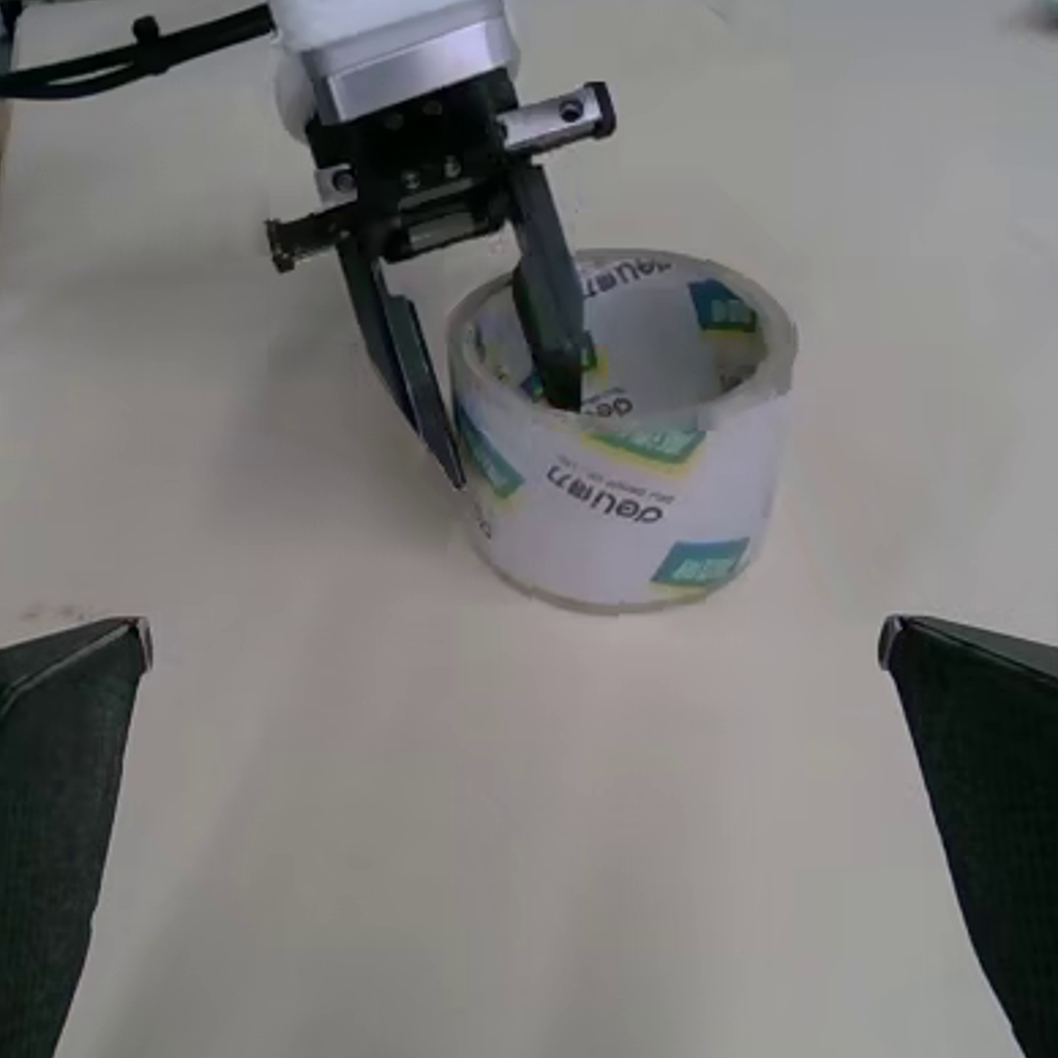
Prompt: At what distance from the camera does the roll at column 623, row 467 appear? Reply in plain English.
Response: I'd estimate 24.6 cm.

Prompt: Estimate the roll at column 623, row 467's real width, not how big it looks in the image. Reply in plain English.
Response: Best guess: 7.8 cm.

